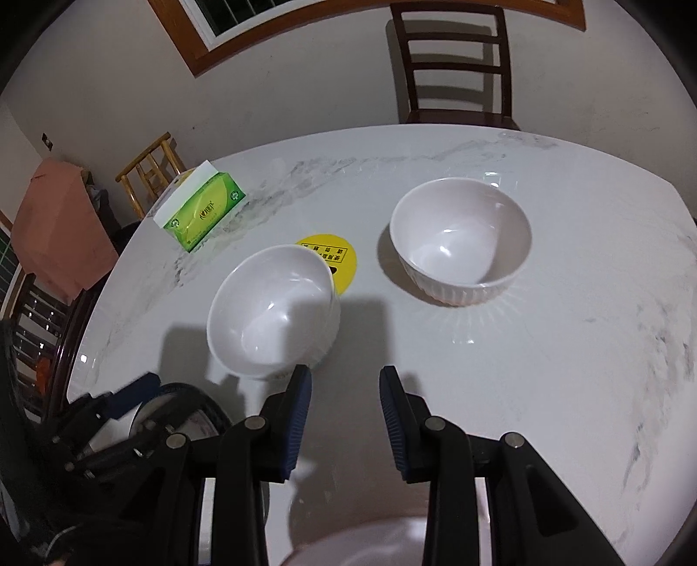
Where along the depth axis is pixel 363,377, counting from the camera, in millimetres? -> Looks like 212 millimetres.
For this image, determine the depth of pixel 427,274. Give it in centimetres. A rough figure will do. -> Looks like 17 centimetres.
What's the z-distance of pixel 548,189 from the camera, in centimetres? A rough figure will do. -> Roughly 25 centimetres.
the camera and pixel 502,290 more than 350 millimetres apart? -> No.
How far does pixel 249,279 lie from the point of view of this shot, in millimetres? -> Maybe 233 millimetres.
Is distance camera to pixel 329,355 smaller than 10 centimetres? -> No.
